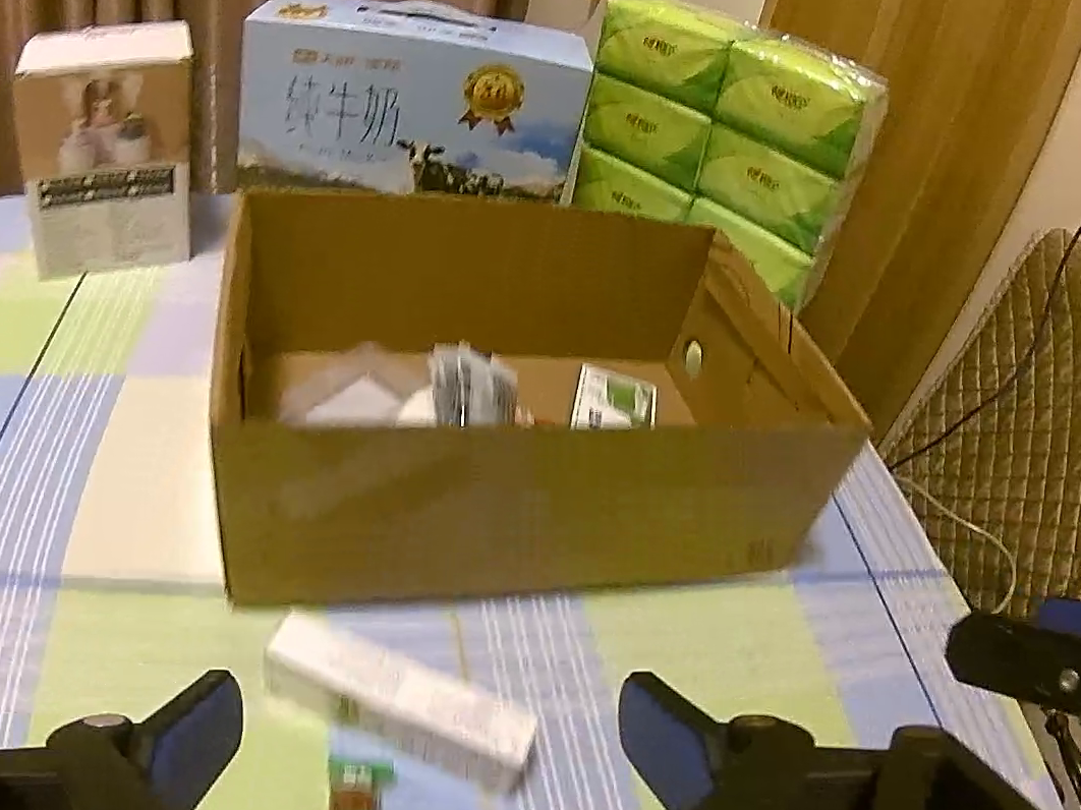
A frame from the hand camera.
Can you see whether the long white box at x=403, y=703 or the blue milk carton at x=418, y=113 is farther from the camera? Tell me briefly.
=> Probably the blue milk carton.
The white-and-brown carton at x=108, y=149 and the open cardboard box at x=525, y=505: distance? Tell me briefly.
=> About 41.4cm.
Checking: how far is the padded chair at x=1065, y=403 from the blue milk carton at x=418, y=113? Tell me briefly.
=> roughly 80.4cm
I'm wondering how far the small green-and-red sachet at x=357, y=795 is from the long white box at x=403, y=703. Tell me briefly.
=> The distance is about 4.6cm.
